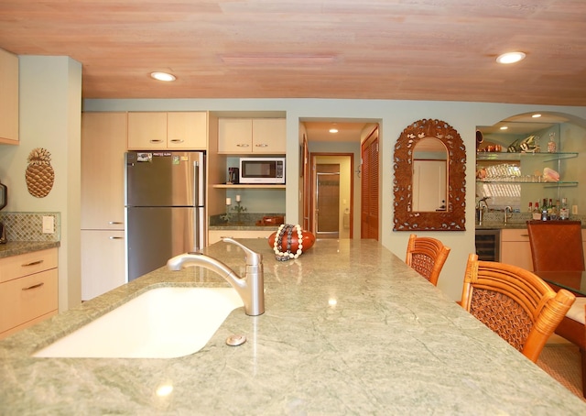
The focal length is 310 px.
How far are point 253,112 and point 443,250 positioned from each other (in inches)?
95.9

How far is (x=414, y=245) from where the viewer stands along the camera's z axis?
1818 millimetres

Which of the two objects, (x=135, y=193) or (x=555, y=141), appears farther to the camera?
(x=555, y=141)

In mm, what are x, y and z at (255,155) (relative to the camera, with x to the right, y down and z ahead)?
(-466, -645, 3742)

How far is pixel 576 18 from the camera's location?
1.72 metres

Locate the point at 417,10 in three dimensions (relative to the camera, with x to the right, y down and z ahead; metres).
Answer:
(0.68, -1.07, 1.66)

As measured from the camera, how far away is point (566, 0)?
5.14 ft

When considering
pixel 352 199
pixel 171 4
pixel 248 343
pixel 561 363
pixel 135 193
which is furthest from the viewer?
pixel 352 199

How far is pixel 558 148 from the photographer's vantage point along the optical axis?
4090mm

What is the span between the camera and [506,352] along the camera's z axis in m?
0.62

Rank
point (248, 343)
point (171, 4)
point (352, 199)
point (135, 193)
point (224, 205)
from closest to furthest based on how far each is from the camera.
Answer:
point (248, 343)
point (171, 4)
point (135, 193)
point (224, 205)
point (352, 199)

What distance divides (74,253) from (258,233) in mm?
1594

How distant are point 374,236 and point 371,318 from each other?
3105 mm

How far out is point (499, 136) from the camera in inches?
168

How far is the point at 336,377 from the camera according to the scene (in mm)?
525

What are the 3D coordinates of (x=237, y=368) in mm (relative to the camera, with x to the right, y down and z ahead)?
(-100, 291, 554)

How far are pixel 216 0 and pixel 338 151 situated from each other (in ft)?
14.8

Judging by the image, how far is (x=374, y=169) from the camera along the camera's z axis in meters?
3.81

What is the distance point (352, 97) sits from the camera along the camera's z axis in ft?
10.2

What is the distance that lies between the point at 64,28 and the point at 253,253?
6.87 feet

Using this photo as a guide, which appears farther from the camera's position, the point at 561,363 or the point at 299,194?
the point at 299,194

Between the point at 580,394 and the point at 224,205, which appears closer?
the point at 580,394

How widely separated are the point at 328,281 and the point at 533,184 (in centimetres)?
439
